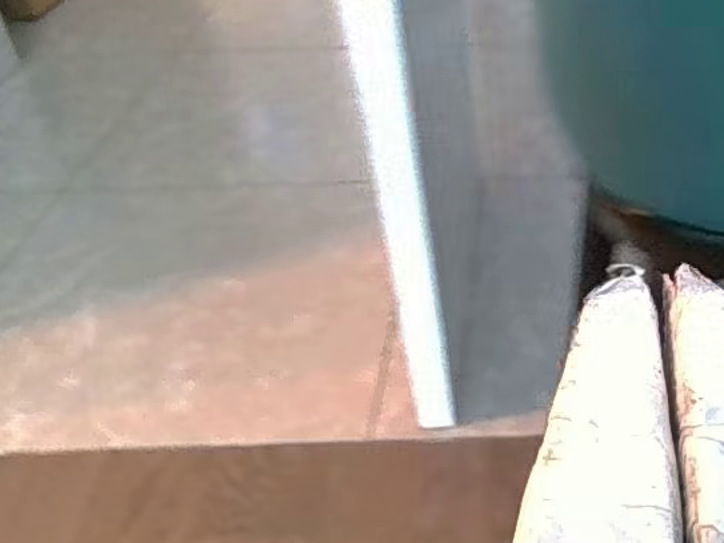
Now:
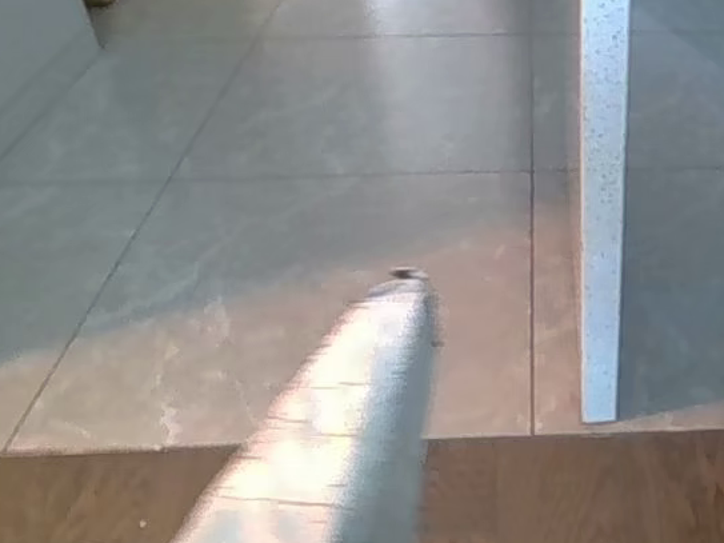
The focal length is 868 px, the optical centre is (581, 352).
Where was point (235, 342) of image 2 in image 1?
[95, 349]
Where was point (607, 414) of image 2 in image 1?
[445, 419]
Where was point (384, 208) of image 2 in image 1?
[269, 218]
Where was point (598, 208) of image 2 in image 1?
[399, 215]
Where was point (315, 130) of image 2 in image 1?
[216, 141]
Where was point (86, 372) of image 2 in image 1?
out of view
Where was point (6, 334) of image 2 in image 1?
out of view
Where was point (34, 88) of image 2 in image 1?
out of view
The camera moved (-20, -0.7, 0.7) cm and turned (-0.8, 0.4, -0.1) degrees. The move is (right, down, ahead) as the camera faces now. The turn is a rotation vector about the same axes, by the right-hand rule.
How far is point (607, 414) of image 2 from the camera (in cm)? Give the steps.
Same point in image 1: (445, 419)
Lens distortion: small
Corrected for the turn = (445, 419) rotated by (0.8, -0.4, 0.1) degrees = (439, 407)
Disparity in x = 439 - 607 = -168 px
Pixels from centre = 439 - 581 = -142 px
Depth = (focal length · move right - pixels from centre · move ahead) / disparity = (868 · (-20) - (-142) · 0.7) / (-168) = (-17360 - (-99.4)) / (-168) = -17260.6 / (-168) = 102.7 cm
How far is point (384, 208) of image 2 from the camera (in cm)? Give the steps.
Same point in image 1: (269, 218)
Lens distortion: small
Corrected for the turn = (269, 218) rotated by (0.8, -0.4, 0.1) degrees = (262, 205)
Disparity in x = 262 - 384 = -122 px
Pixels from centre = 262 - 581 = -319 px
Depth = (focal length · move right - pixels from centre · move ahead) / disparity = (868 · (-20) - (-319) · 0.7) / (-122) = (-17360 - (-223.3)) / (-122) = -17136.7 / (-122) = 140.5 cm
